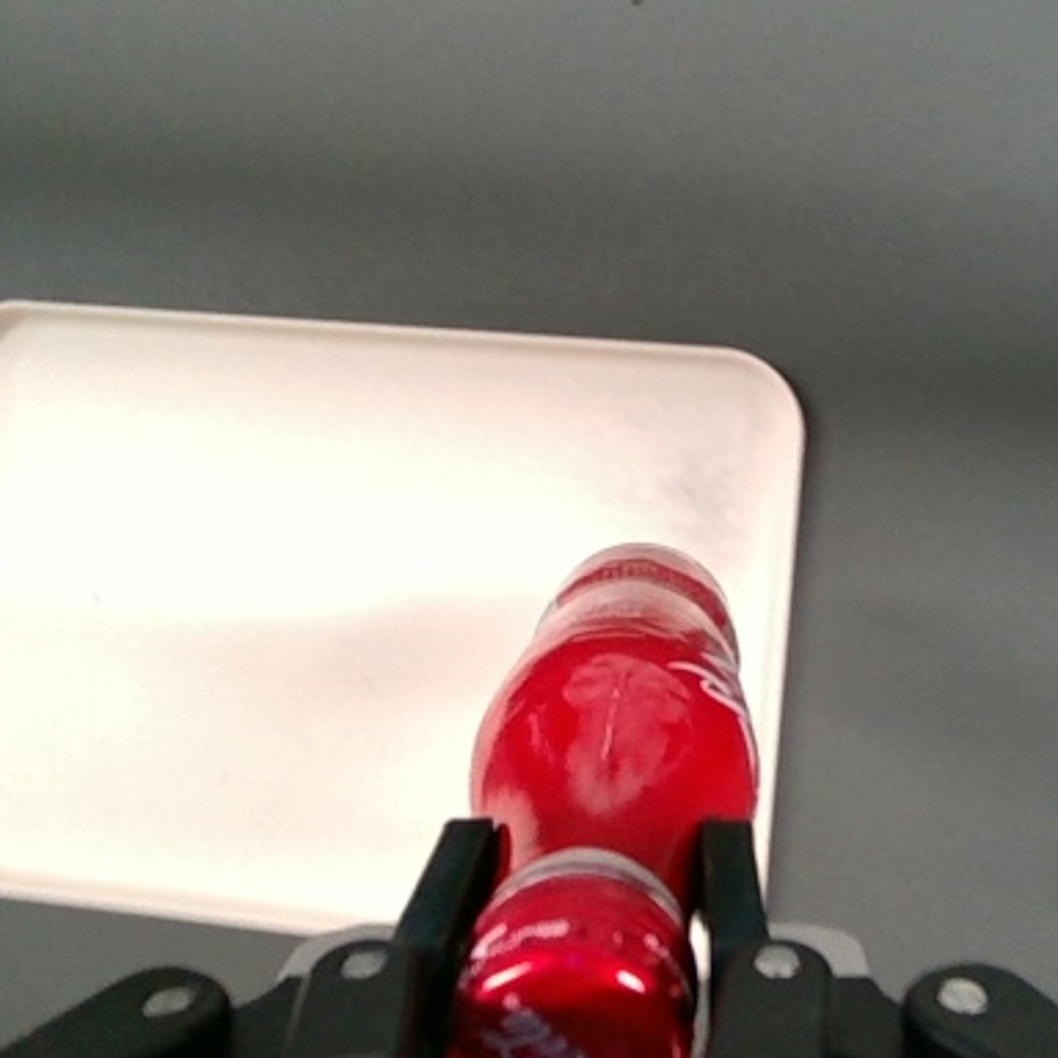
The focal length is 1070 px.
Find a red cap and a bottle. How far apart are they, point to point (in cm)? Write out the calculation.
Red cap: at (571, 1009), depth ~ 10.9 cm
Bottle: at (615, 737), depth ~ 15.2 cm
Difference across the image ~ 2.0 cm
Depth difference = 15.2 - 10.9 = 4.3 cm
Straight-line distance = sqrt(difference across the image**2 + depth difference**2) = sqrt(2.0**2 + 4.3**2) = 4.7 cm
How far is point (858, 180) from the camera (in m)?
0.440
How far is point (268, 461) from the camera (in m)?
0.461
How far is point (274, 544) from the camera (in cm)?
46.2
